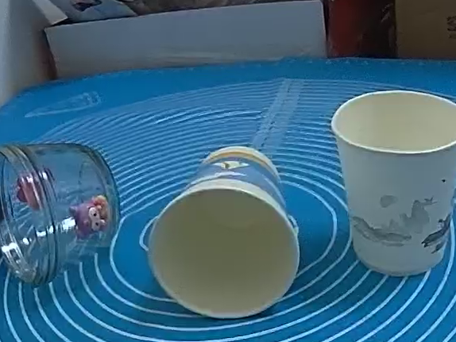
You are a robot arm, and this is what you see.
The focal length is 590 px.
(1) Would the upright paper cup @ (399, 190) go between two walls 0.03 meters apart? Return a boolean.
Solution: false
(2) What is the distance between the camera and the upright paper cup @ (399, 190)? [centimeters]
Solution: ~26.3 centimeters
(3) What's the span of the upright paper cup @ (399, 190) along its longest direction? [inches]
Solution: ~3.8 inches
